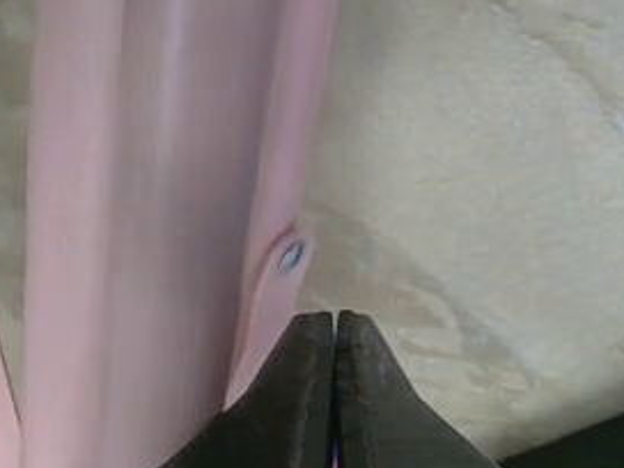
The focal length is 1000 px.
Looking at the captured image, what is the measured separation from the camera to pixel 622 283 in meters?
0.207

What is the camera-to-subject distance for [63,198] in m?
0.138

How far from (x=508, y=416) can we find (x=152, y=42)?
0.527ft

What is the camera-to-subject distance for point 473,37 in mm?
169

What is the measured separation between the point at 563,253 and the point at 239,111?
0.345ft

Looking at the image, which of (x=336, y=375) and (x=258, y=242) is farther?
(x=258, y=242)

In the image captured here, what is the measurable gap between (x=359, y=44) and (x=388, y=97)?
1.2cm

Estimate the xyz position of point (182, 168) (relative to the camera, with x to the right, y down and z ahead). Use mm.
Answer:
(-16, -8, 122)

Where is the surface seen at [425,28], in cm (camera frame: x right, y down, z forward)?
(1.9, -3.5, 16.8)

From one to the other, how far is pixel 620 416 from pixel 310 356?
0.466 ft

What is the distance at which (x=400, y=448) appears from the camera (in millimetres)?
92

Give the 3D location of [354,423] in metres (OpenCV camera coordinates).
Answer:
(0.004, 0.019, 0.099)

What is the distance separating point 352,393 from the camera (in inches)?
4.22

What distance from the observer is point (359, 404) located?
10.4 centimetres

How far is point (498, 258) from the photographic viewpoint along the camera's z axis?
0.206 meters

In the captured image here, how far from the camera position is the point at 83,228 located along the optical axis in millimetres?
138

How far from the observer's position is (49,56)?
0.133 metres

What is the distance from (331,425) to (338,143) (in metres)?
0.093

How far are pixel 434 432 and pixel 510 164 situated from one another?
100mm
